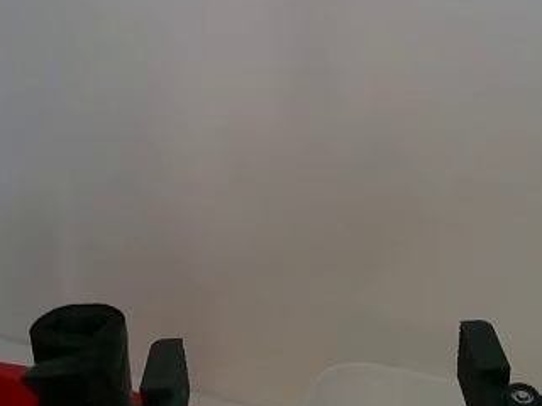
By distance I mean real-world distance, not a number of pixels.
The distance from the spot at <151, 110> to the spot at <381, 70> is 16.6 centimetres.
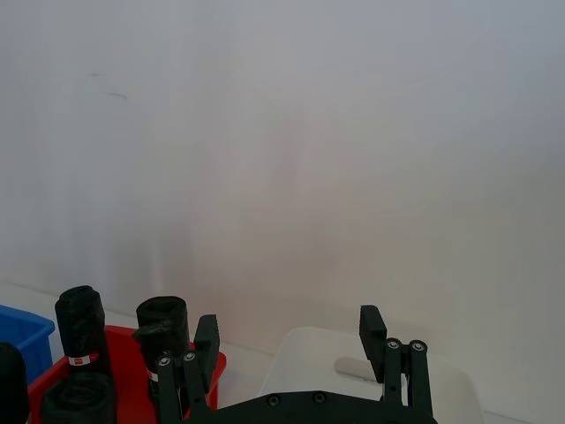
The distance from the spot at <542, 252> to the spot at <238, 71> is 38.5 centimetres.
